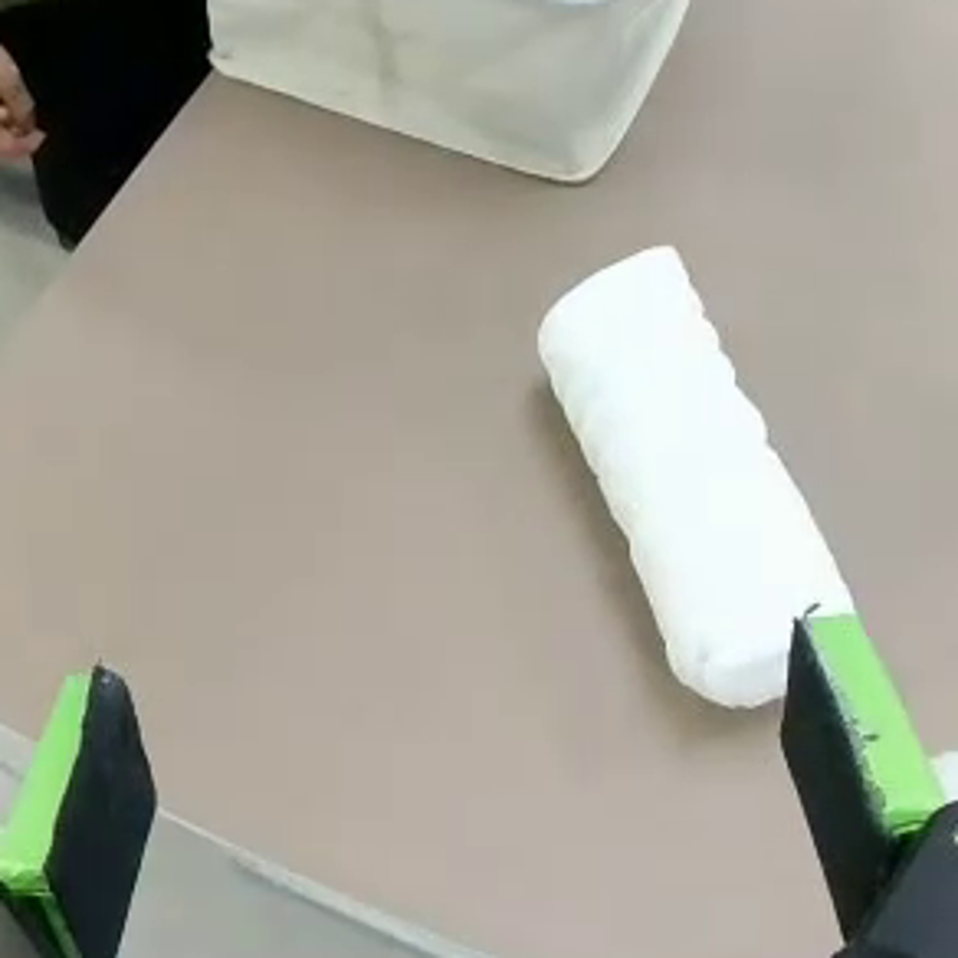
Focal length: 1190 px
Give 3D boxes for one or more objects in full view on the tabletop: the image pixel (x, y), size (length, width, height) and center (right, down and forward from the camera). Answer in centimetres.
white rolled towel: [726, 552]; [21.3, 8.0, 7.8]; [9.7, 0.9, 56.5] cm

